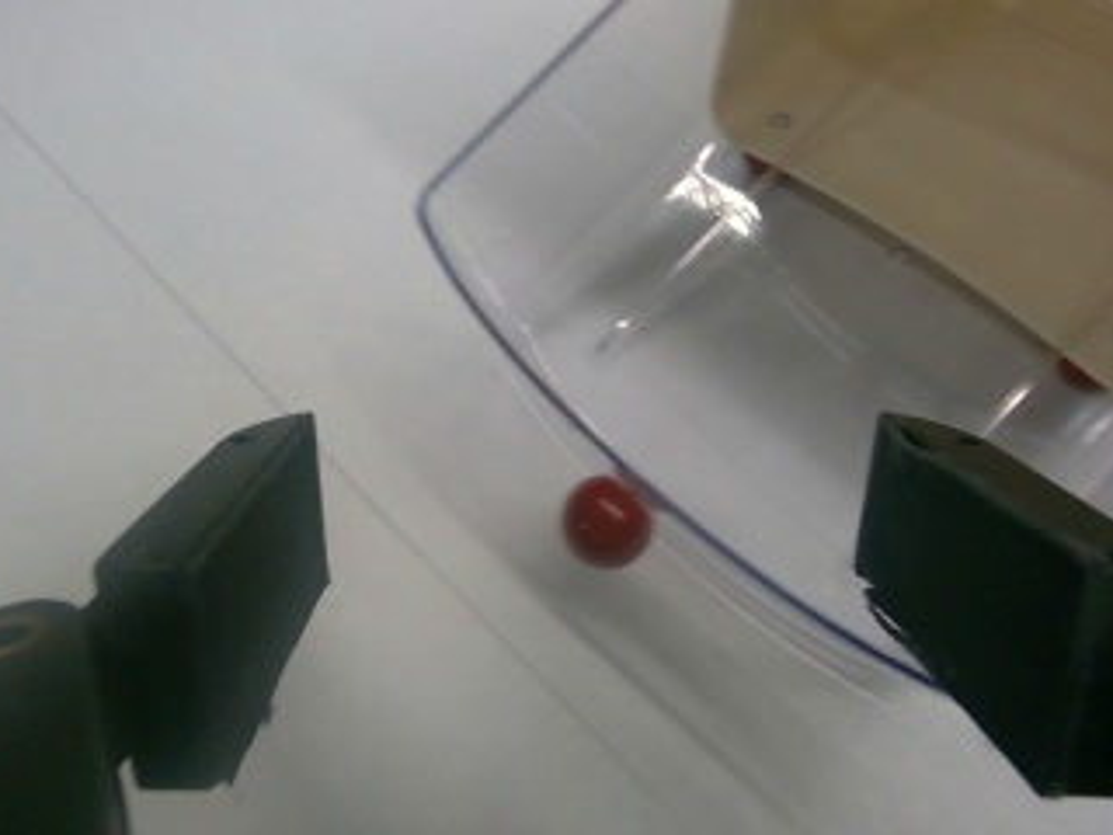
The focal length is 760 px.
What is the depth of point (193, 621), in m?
0.07
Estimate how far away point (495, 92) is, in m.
0.23
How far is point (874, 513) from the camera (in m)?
0.09
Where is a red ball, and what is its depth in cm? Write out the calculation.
Pixel: (603, 516)
Edges: (565, 521), (652, 521)
Size in the image = 652 - 565 = 87 px
Real size ≈ 1.6 cm
Distance = focal length · real size / size in the image = 760 · 1.6 / 87 = 14.0 cm
